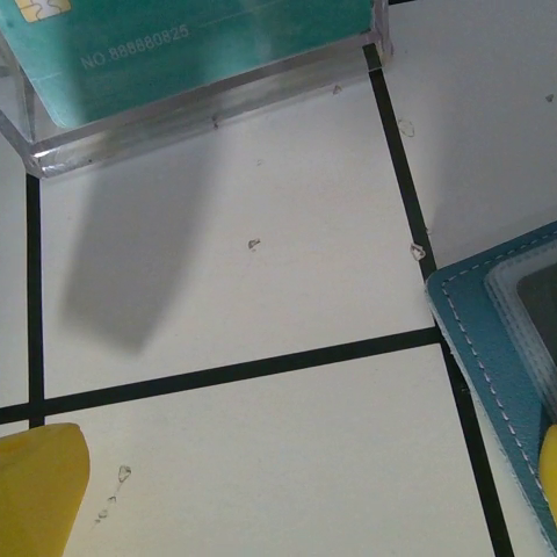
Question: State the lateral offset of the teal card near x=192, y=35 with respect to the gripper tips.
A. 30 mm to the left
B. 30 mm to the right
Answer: A

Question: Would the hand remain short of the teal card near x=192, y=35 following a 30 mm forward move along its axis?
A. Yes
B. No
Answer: A

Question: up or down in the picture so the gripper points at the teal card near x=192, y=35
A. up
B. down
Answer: A

